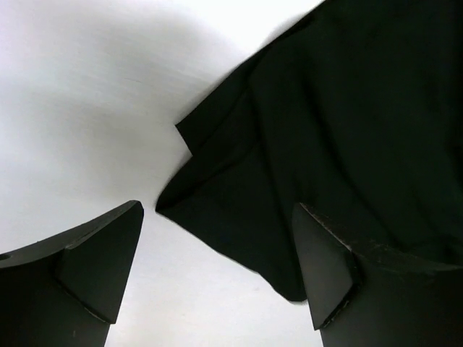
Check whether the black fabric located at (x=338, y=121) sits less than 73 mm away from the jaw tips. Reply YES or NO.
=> NO
